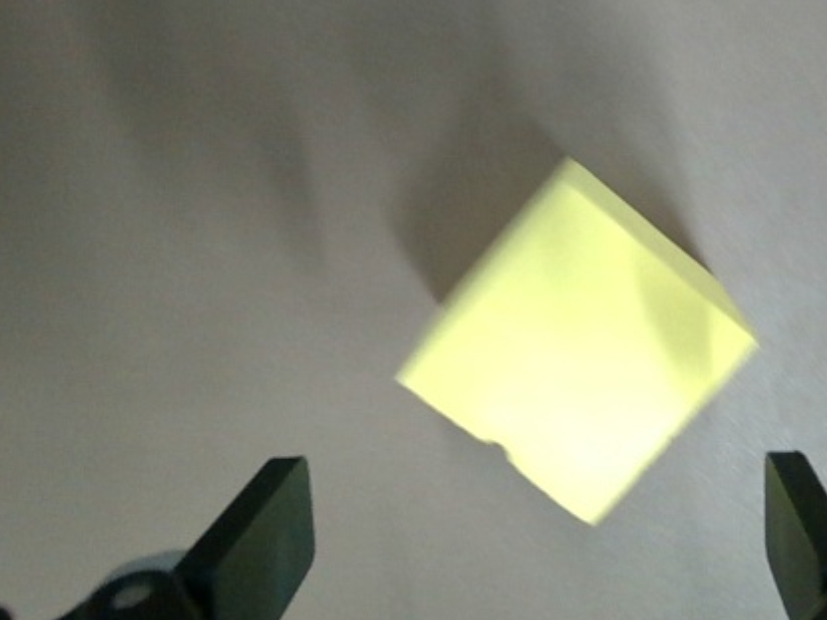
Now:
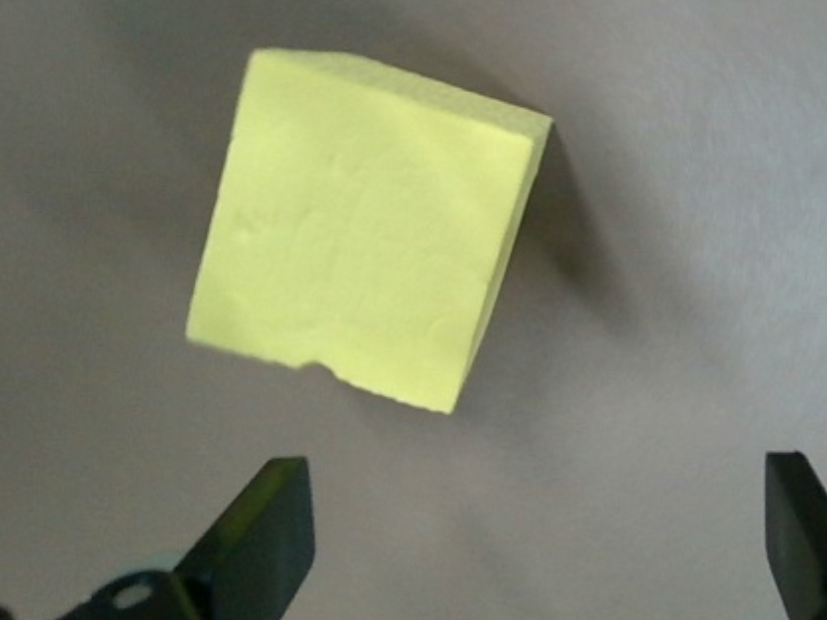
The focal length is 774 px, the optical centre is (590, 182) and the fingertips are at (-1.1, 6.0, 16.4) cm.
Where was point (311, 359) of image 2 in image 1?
[495, 440]
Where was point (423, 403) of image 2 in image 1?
[575, 513]
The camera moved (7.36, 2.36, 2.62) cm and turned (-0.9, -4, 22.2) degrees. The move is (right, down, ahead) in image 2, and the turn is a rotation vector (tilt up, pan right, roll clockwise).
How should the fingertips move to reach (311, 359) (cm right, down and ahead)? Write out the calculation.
Match in image 1: (495, 440)
Lens distortion: small
Corrected for the turn = (495, 440) rotated by (0.9, 4, -22.2) degrees = (650, 433)
Parallax in x = 650 − 311 = 339 px
Pixels from centre = 650 − 590 = 60 px
Depth = (focal length × move right − pixels from centre × move ahead) / parallax = (774 × 7.36 − 60 × 2.62) / 339 = (5696.64 − 157.2) / 339 = 5539.44 / 339 = 16.3 cm
Right of the camera = (x − centre x) × depth / focal length = (311 − 590) × 16.3 / 774 = -5.9 cm
Down from the camera = (y − centre y) × depth / focal length = (359 − 182) × 16.3 / 774 = 3.7 cm
Offset = (right, down, depth) − fingertips = (-5.9, 3.7, 16.3) − (-1.1, 6.0, 16.4) = (-4.8, -2.3, -0.1) cm
If I closed now, would that point be between the fingertips? no
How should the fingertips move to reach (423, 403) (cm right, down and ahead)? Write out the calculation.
Match in image 1: (575, 513)
Lens distortion: small
Corrected for the turn = (575, 513) rotated by (0.9, 4, -22.2) degrees = (752, 472)
Parallax in x = 752 − 423 = 329 px
Pixels from centre = 752 − 590 = 162 px
Depth = (focal length × move right − pixels from centre × move ahead) / parallax = (774 × 7.36 − 162 × 2.62) / 329 = (5696.64 − 424.44) / 329 = 5272.2 / 329 = 16.0 cm
Right of the camera = (x − centre x) × depth / focal length = (423 − 590) × 16.0 / 774 = -3.5 cm
Down from the camera = (y − centre y) × depth / focal length = (403 − 182) × 16.0 / 774 = 4.6 cm
Offset = (right, down, depth) − fingertips = (-3.5, 4.6, 16.0) − (-1.1, 6.0, 16.4) = (-2.4, -1.4, -0.4) cm
If I closed now, would that point be between the fingertips? maybe
